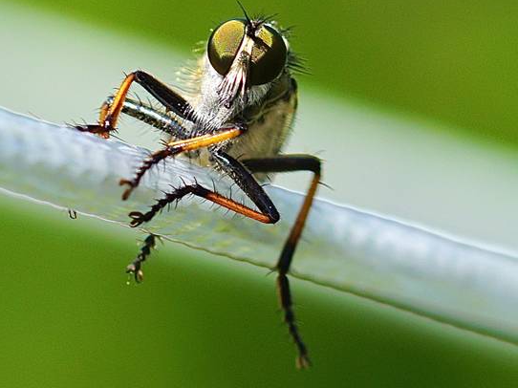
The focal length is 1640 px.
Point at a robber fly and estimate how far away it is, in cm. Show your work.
Location: (227, 133)
Opposite edges: (213, 30), (299, 365)
Span in pixels = √((299 - 213)² + (365 - 30)²) = 346 px
Real span ≈ 1.5 cm
Depth = focal length · real span / span in pixels = 1640 · 1.5 / 346 = 7.1 cm
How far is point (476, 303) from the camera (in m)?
0.061
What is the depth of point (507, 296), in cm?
6.1
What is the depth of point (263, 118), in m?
0.072
